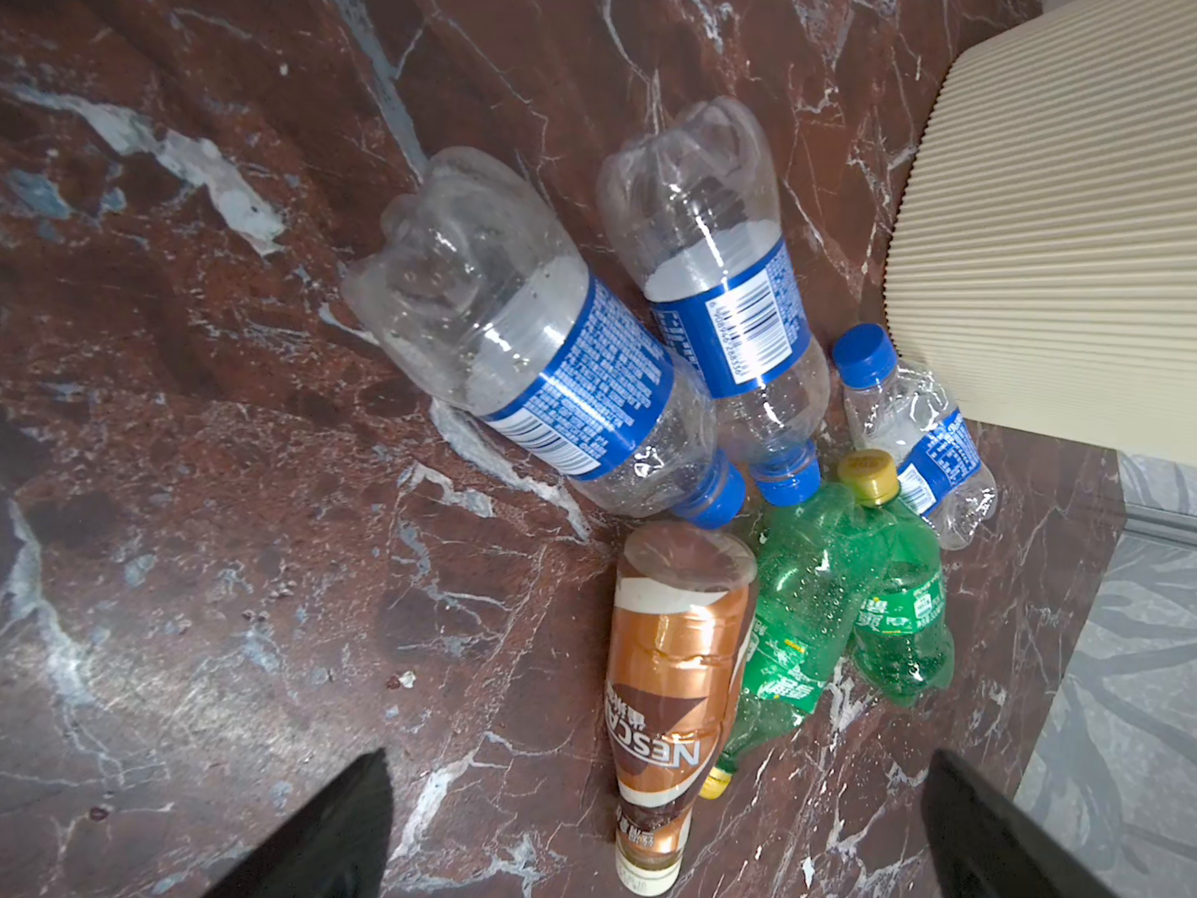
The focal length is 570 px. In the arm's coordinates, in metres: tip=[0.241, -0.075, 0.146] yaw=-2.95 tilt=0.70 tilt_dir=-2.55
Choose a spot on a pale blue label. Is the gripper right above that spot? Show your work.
Pale blue label: at (587, 410)
Going straight down, the gripper lands at: (408, 548)
Offset right in the image ≈ 0.040 m
Offset up in the image ≈ 0.048 m
Image right, in the arm's axes = (cos(yaw), sin(yaw)) = (cos(-2.95), sin(-2.95)) = (-0.982, -0.190)
Image up, in the arm's axes = (-sin(yaw), cos(yaw)) = (0.190, -0.982)
Move = offset right × image right + offset up × image up = 0.040 × (-0.982, -0.190) + 0.048 × (0.190, -0.982) = (-0.030, -0.055) m
Goal = tip + move = (0.241, -0.075) + (-0.030, -0.055) = (0.211, -0.130) m
Length of the move = √((-0.030)² + (-0.055)²) = 0.063 m
Lined up (within 0.02 m)? 0.063 ≥ 0.02, so no
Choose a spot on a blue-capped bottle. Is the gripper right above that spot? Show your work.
Blue-capped bottle: at (689, 185)
Going straight down, the gripper lands at: (408, 548)
Offset right in the image ≈ 0.079 m
Offset up in the image ≈ 0.113 m
Image right, in the arm's axes = (cos(yaw), sin(yaw)) = (cos(-2.95), sin(-2.95)) = (-0.982, -0.190)
Image up, in the arm's axes = (-sin(yaw), cos(yaw)) = (0.190, -0.982)
Move = offset right × image right + offset up × image up = 0.079 × (-0.982, -0.190) + 0.113 × (0.190, -0.982) = (-0.056, -0.126) m
Goal = tip + move = (0.241, -0.075) + (-0.056, -0.126) = (0.185, -0.201) m
Length of the move = √((-0.056)² + (-0.126)²) = 0.138 m
Lined up (within 0.02 m)? 0.138 ≥ 0.02, so no
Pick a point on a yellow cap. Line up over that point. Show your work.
Yellow cap: at (869, 476)
Going straight down, the gripper lands at: (408, 548)
Offset right in the image ≈ 0.220 m
Offset up in the image ≈ 0.000 m
Image right, in the arm's axes = (cos(yaw), sin(yaw)) = (cos(-2.95), sin(-2.95)) = (-0.982, -0.190)
Image up, in the arm's axes = (-sin(yaw), cos(yaw)) = (0.190, -0.982)
Move = offset right × image right + offset up × image up = 0.220 × (-0.982, -0.190) + 0.000 × (0.190, -0.982) = (-0.216, -0.042) m
Goal = tip + move = (0.241, -0.075) + (-0.216, -0.042) = (0.025, -0.117) m
Length of the move = √((-0.216)² + (-0.042)²) = 0.220 m
Lined up before the move (within 0.02 m)? 0.220 ≥ 0.02, so no
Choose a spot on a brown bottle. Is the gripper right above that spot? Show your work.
Brown bottle: at (684, 593)
Going straight down, the gripper lands at: (408, 548)
Offset right in the image ≈ 0.079 m
Offset up in the image ≈ -0.017 m
Image right, in the arm's axes = (cos(yaw), sin(yaw)) = (cos(-2.95), sin(-2.95)) = (-0.982, -0.190)
Image up, in the arm's axes = (-sin(yaw), cos(yaw)) = (0.190, -0.982)
Move = offset right × image right + offset up × image up = 0.079 × (-0.982, -0.190) + (-0.017) × (0.190, -0.982) = (-0.081, 0.002) m
Goal = tip + move = (0.241, -0.075) + (-0.081, 0.002) = (0.160, -0.073) m
Length of the move = √((-0.081)² + 0.002²) = 0.081 m
Lined up (within 0.02 m)? 0.081 ≥ 0.02, so no
